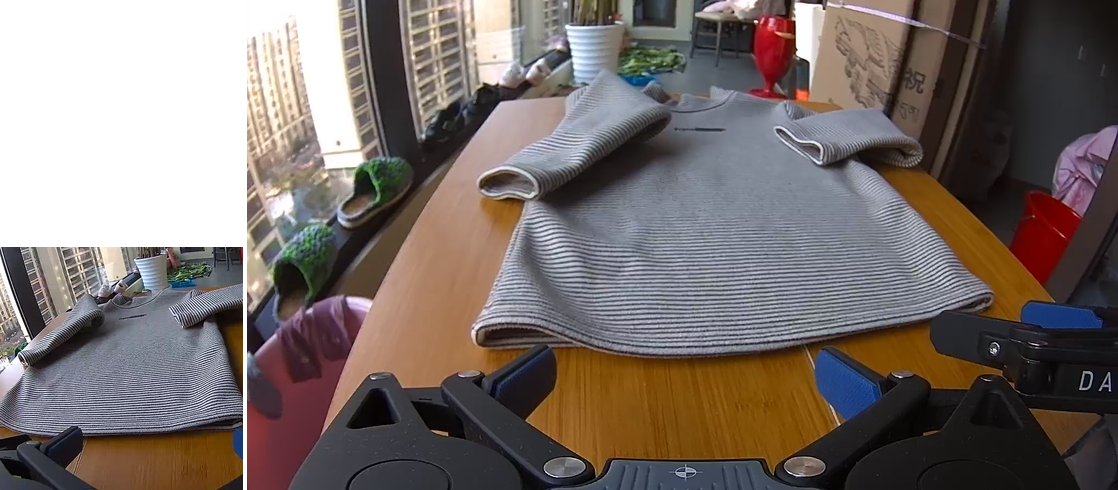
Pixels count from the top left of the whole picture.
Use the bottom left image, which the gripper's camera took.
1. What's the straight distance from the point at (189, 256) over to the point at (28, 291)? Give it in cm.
approximately 331.7cm
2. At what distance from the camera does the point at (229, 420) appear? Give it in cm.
approximately 17.9cm
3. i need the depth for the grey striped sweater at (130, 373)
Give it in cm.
approximately 29.3cm
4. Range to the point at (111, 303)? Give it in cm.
approximately 52.1cm
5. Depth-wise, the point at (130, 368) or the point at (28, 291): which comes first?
the point at (130, 368)
